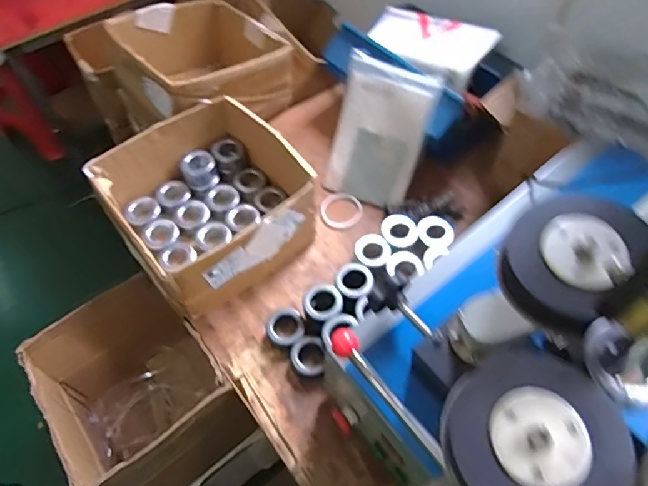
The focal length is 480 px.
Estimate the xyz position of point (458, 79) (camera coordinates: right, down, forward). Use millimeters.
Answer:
(260, -317, 945)

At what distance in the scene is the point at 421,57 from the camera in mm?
1006

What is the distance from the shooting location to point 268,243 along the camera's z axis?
867 mm

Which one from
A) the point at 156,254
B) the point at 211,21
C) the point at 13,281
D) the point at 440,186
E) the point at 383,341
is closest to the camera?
the point at 383,341

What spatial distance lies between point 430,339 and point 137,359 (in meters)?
0.821

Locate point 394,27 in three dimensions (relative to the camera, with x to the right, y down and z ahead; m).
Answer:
(0.155, -0.474, 1.066)

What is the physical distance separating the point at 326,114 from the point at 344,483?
2.680 feet

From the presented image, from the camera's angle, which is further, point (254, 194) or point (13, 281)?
point (13, 281)

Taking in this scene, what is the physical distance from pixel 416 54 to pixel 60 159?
160.6 cm

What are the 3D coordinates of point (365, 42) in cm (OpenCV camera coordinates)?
(8.8, -42.4, 102.5)

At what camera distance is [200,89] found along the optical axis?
3.229 feet

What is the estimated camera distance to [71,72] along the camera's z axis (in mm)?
1850

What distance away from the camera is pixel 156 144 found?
95.3 cm

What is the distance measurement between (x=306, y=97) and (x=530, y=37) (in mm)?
534

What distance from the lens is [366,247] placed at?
93.7 cm

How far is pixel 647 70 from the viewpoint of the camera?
0.786m

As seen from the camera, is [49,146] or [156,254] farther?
[49,146]

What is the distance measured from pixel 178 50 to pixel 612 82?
965 mm

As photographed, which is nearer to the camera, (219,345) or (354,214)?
(219,345)

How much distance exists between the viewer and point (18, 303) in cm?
176.8

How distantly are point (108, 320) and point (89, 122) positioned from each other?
4.106 ft

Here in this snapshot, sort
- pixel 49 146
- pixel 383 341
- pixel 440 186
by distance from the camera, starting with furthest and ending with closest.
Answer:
pixel 49 146 > pixel 440 186 > pixel 383 341

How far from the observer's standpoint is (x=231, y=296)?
911mm
